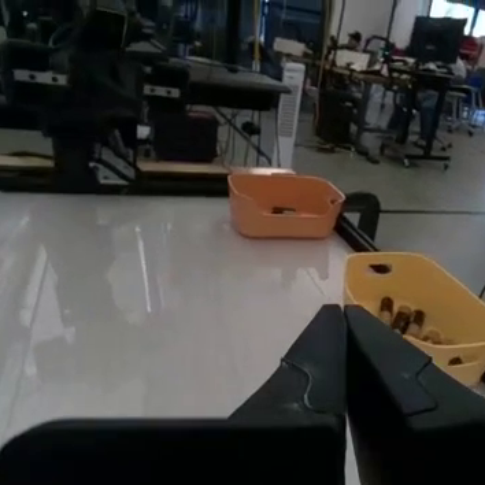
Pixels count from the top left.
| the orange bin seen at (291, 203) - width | 151 millimetres |
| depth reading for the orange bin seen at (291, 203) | 677 millimetres |
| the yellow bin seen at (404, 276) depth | 476 millimetres |
